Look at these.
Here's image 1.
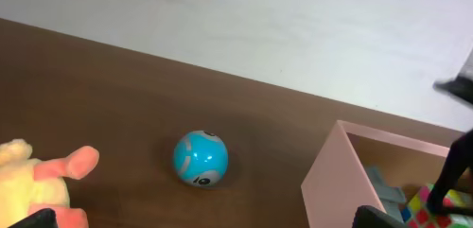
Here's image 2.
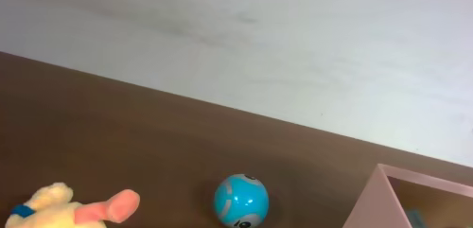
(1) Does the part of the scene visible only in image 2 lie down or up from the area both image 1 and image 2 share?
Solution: Up.
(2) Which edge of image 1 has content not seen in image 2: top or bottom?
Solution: Bottom.
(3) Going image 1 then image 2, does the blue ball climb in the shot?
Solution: No.
